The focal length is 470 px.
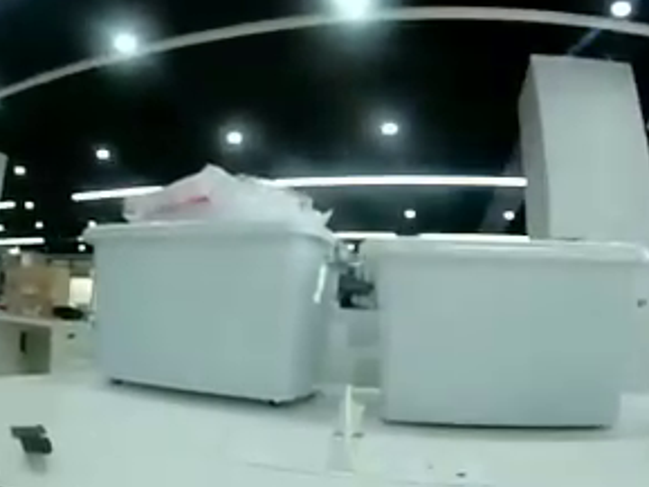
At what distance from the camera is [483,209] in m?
5.44

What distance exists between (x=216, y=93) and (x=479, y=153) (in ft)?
8.95

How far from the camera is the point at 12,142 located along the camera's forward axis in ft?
14.81

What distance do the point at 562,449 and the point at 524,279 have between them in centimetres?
21.5

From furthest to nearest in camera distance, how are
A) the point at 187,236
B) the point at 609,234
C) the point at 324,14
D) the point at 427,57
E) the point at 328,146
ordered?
the point at 328,146 > the point at 427,57 > the point at 324,14 > the point at 609,234 > the point at 187,236

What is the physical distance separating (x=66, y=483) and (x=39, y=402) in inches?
12.22

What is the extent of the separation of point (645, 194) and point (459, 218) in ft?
10.01

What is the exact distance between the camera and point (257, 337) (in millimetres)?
692

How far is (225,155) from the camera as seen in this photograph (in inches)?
202.53

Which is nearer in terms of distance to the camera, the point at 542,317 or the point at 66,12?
the point at 542,317

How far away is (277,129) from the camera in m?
4.65

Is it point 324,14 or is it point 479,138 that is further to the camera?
point 479,138

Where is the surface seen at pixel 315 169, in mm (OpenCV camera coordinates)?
(-91, -840, 5351)

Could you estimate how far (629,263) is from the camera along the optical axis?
533mm

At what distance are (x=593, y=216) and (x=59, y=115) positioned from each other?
4.73 meters

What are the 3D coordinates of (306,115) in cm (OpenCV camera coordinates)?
(-14.9, -121.3, 439.1)

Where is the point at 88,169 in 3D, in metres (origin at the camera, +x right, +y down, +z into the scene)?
(-2.805, -0.944, 5.184)

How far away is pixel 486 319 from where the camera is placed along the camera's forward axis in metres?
0.58

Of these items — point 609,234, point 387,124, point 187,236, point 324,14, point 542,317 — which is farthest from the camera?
point 387,124

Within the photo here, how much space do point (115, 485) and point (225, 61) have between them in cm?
375.0

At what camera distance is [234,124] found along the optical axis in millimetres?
4596

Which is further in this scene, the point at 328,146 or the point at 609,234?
the point at 328,146

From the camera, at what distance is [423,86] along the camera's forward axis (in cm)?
382.9
